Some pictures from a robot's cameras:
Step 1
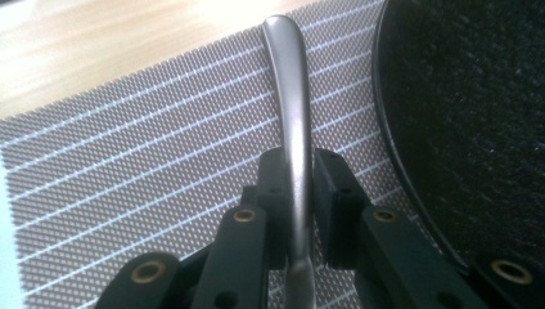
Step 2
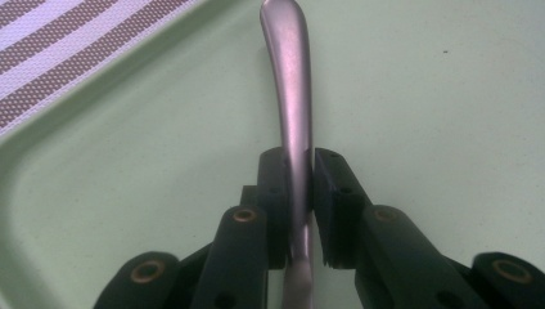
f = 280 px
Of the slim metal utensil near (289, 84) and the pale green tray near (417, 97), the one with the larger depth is the pale green tray.
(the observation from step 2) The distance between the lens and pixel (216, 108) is 130 mm.
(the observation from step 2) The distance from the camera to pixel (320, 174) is 89 mm.
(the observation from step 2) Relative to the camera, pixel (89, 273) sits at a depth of 113 mm.
